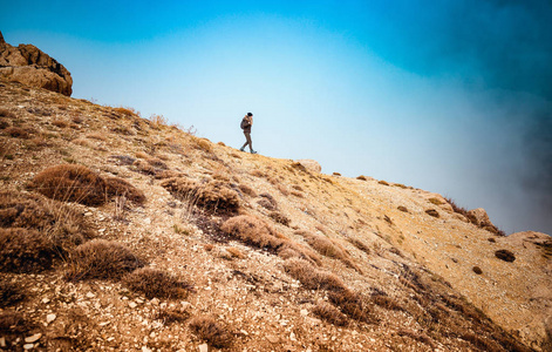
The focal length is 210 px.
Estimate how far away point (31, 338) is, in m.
2.40
